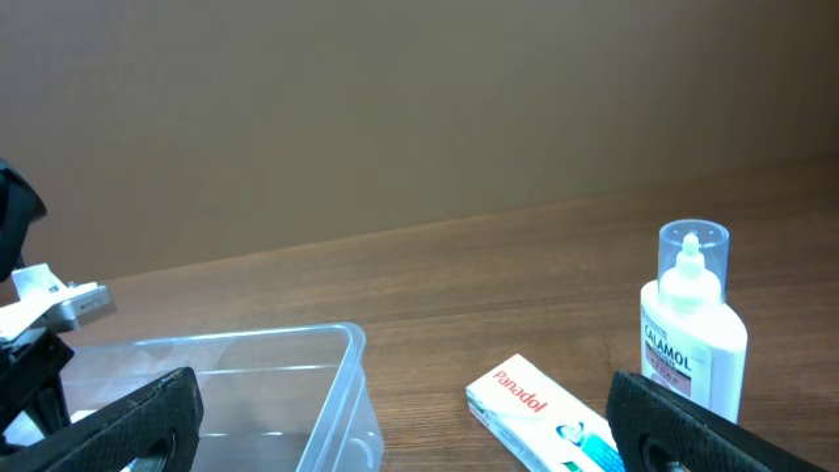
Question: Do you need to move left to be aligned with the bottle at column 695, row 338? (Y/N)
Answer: N

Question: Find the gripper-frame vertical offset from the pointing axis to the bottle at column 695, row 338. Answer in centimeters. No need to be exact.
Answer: down 6

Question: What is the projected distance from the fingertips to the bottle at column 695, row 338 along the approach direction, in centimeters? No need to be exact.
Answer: 10

